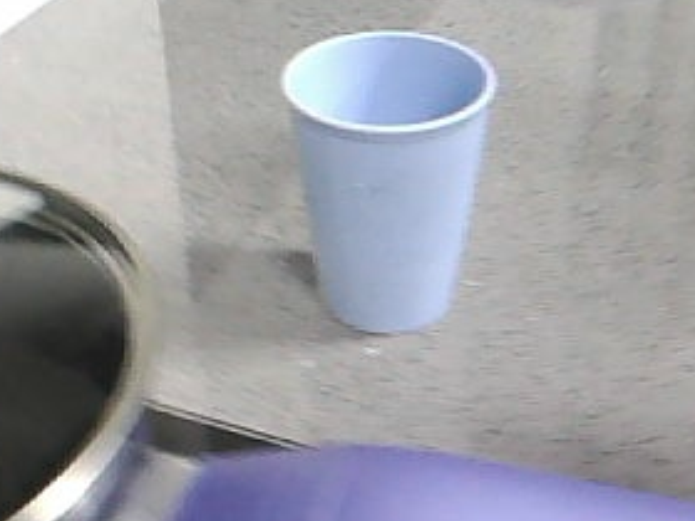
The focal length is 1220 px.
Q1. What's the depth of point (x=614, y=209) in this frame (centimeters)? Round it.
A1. 61

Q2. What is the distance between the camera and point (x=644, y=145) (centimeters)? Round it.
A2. 66

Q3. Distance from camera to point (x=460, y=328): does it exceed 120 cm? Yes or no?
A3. No

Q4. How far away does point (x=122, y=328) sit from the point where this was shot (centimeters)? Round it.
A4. 27

